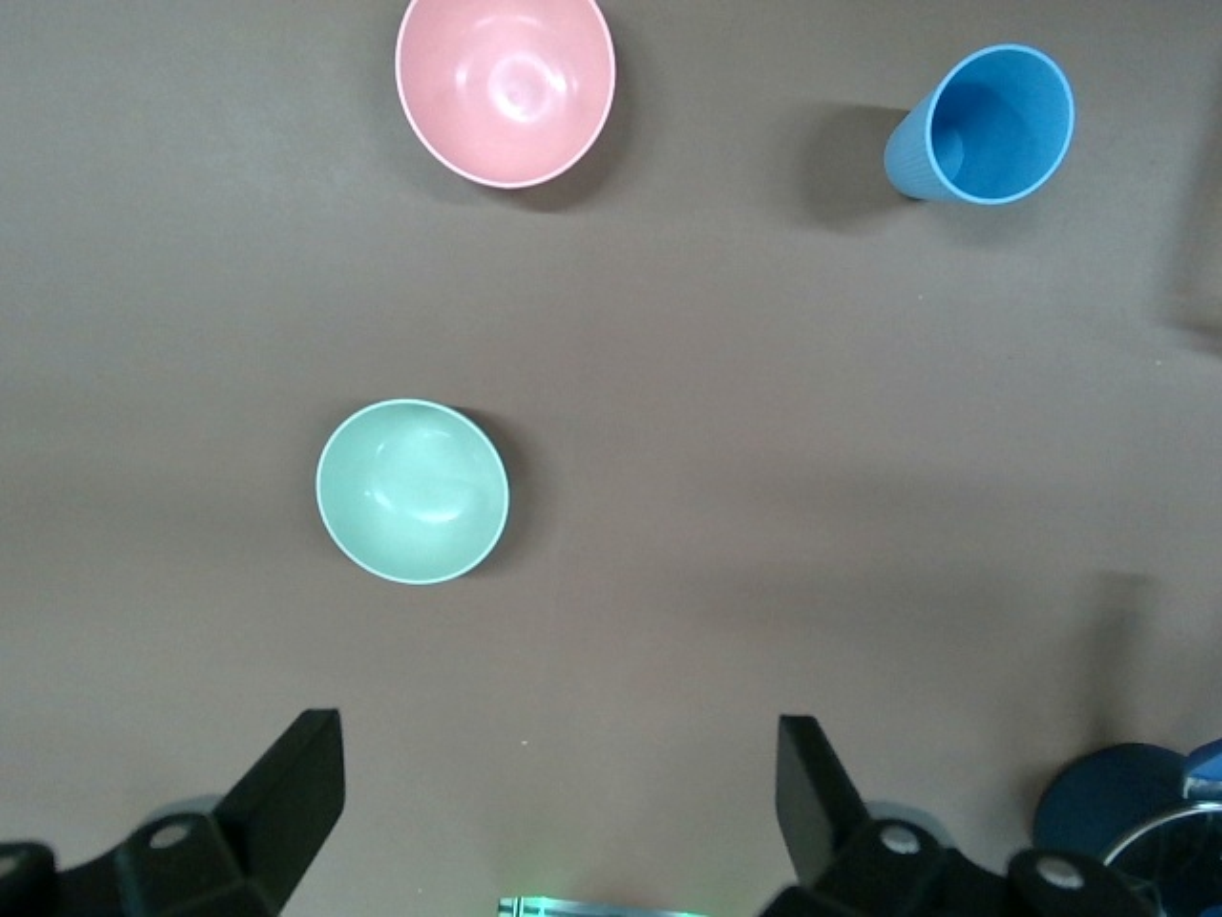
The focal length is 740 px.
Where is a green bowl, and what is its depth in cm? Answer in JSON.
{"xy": [413, 486], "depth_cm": 56.7}
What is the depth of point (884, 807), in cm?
63.1
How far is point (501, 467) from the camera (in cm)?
53.0
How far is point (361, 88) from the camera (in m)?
0.503
